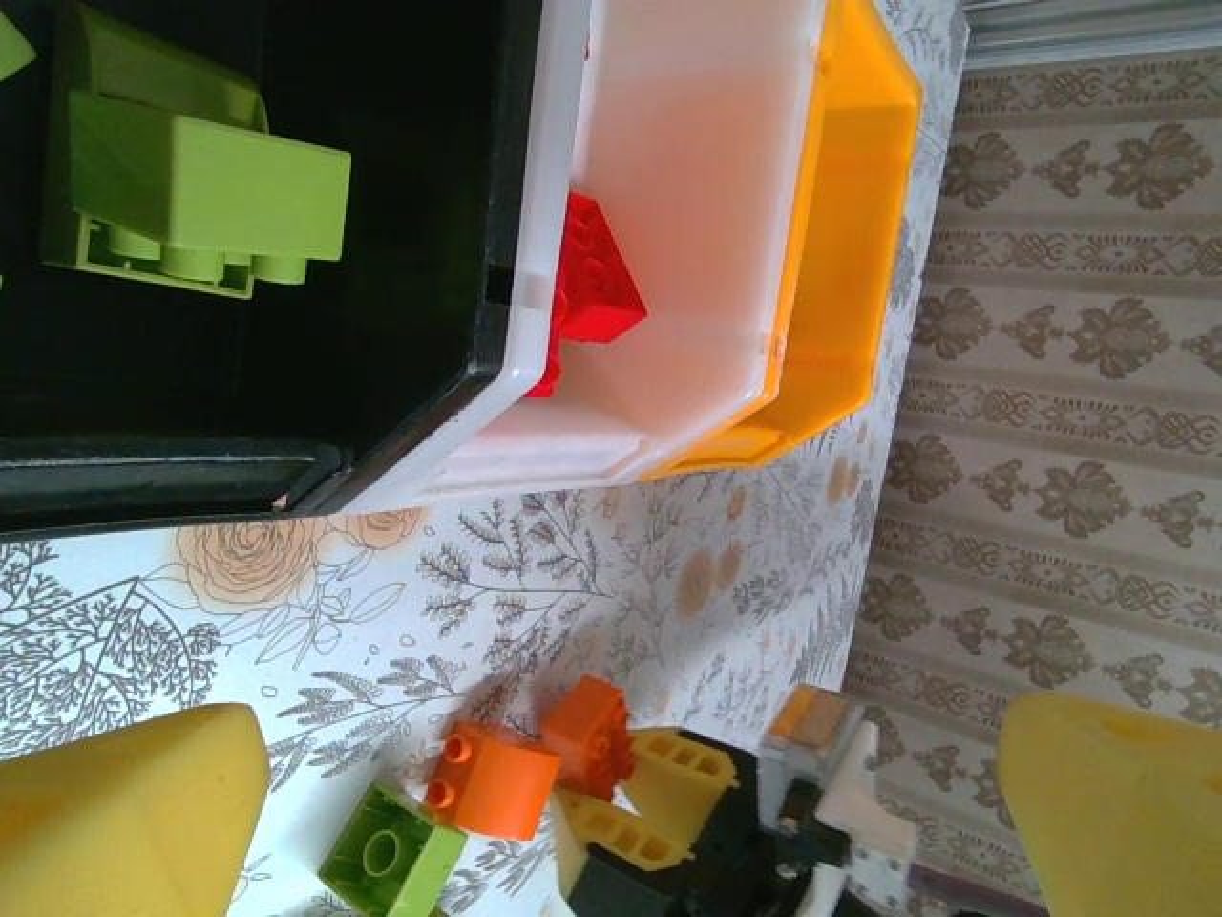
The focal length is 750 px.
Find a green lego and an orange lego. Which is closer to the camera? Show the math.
Green lego: pixel (172, 186), depth: about 11.1 cm
Orange lego: pixel (489, 788), depth: about 26.0 cm
Depths: 11.1 < 26.0
Closer: green lego
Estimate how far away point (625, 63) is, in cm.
25.6
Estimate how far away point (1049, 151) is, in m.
0.652
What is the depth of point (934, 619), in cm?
71.7
